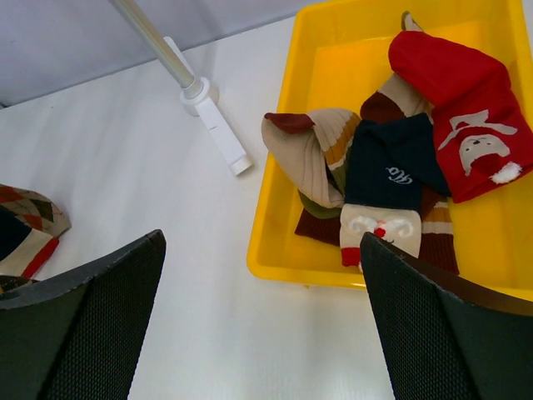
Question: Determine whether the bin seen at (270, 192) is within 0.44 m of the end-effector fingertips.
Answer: Yes.

